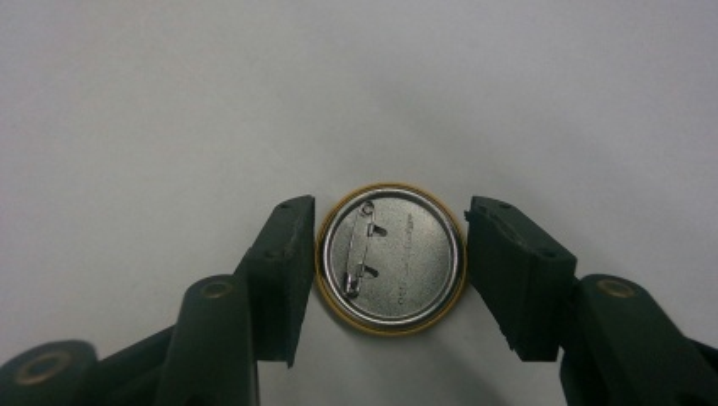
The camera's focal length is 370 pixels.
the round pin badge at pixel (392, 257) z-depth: 9.4 centimetres.
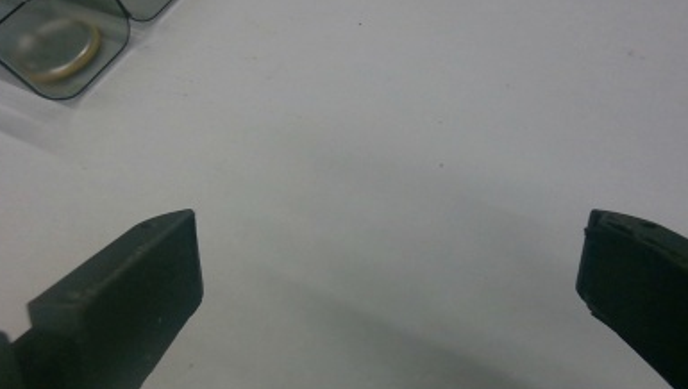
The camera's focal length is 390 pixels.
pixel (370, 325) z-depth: 13.5 centimetres.
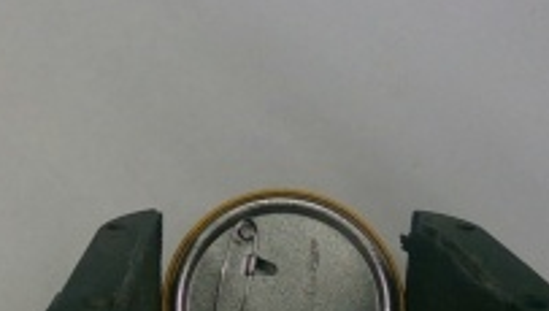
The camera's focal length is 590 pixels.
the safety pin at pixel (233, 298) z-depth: 9.5 centimetres.
